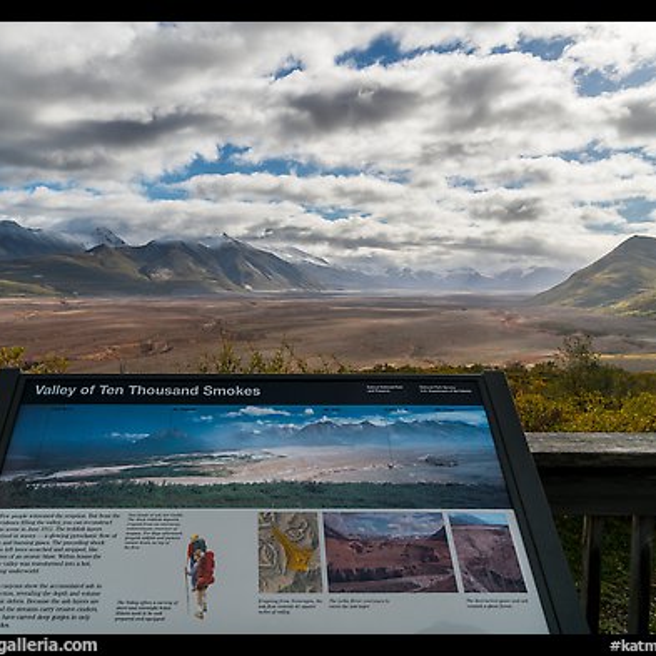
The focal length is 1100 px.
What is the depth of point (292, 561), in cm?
196.5
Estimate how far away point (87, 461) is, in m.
2.094
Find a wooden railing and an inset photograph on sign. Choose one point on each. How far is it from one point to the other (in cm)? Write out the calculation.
Wooden railing: pixel (561, 471), depth ≈ 247.3 cm
Inset photograph on sign: pixel (289, 553), depth ≈ 197.3 cm
Difference in the image plane ≈ 63.6 cm
Depth difference = 247.3 - 197.3 = 50.0 cm
Straight-line distance = √(difference in the image plane² + depth difference²) = √(63.6² + 50.0²) = 80.9 cm
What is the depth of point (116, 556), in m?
1.975
